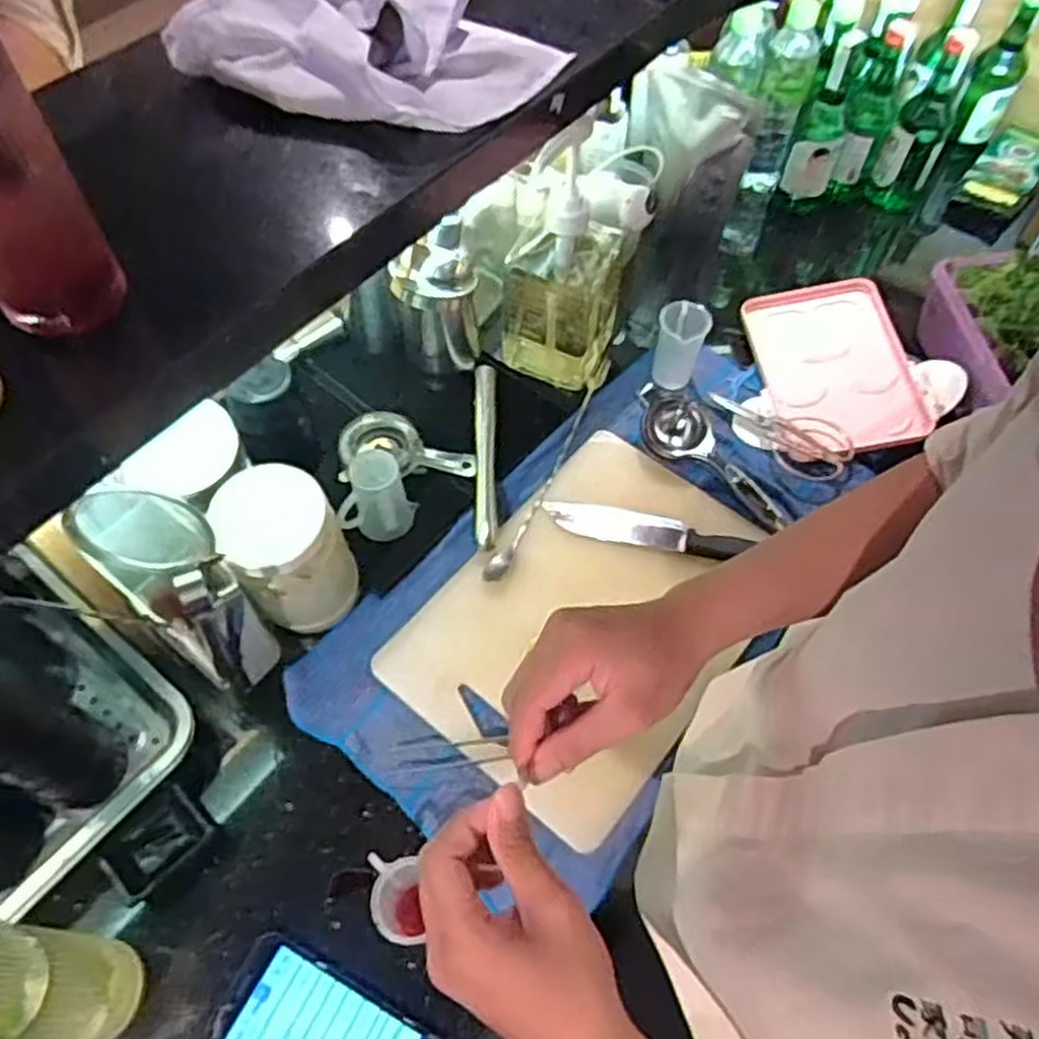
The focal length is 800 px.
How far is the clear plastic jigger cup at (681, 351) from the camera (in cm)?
84.6
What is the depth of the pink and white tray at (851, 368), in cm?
86.0
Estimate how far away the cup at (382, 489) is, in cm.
74.2
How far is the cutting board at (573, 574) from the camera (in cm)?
72.2
